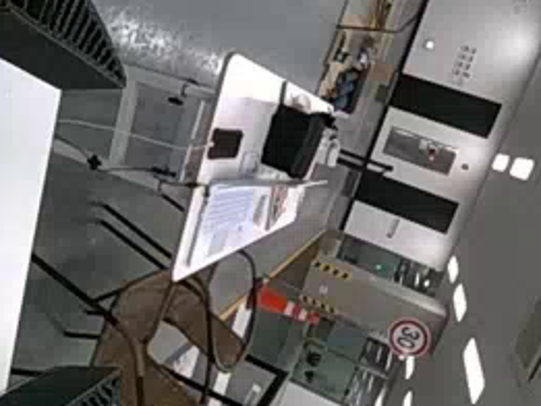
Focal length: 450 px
How far is the round sign from where the picture was taken?
Options: 13.74m | 8.41m | 5.14m
=> 5.14m
the round sign, width
Options: 0.79m | 0.25m | 0.44m
=> 0.44m
